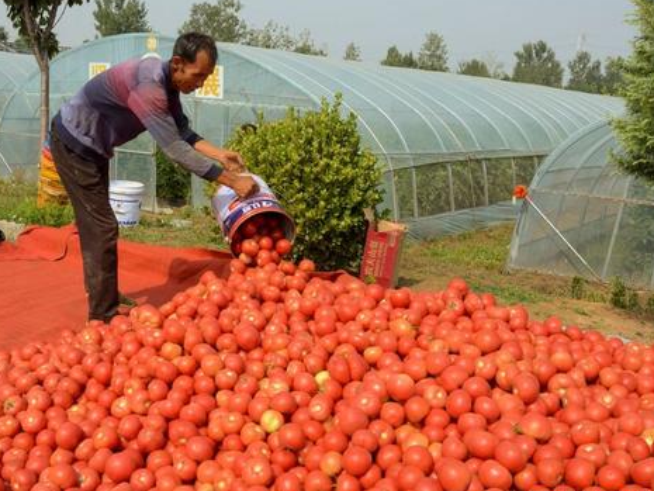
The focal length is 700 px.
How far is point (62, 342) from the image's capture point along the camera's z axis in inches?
175

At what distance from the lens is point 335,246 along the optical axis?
301 inches

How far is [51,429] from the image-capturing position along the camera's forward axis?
3461 mm

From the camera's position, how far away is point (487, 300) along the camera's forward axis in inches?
170

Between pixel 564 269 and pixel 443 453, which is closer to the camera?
pixel 443 453

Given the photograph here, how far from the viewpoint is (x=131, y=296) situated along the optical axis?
6463mm

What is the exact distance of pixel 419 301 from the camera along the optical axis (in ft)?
13.6

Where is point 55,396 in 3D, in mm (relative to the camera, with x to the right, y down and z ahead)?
(-1453, 805, 3694)

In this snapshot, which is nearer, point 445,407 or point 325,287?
point 445,407

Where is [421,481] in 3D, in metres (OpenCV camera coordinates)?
(0.35, 0.88, 2.62)

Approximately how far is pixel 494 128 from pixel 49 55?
9.87 meters

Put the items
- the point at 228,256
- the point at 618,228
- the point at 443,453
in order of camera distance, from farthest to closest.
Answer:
the point at 618,228 → the point at 228,256 → the point at 443,453

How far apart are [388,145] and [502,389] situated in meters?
9.57

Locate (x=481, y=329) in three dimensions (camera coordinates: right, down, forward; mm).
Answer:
(817, 446, 3708)

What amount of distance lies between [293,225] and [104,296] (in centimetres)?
152

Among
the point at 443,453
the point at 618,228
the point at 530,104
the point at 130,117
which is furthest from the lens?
the point at 530,104

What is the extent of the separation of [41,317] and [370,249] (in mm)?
3259

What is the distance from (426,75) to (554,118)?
386 centimetres

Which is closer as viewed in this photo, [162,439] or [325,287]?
[162,439]

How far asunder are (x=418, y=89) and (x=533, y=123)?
3.81 m

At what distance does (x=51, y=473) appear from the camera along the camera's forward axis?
3.13m

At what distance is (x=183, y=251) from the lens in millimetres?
7283

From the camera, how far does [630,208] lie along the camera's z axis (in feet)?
32.4
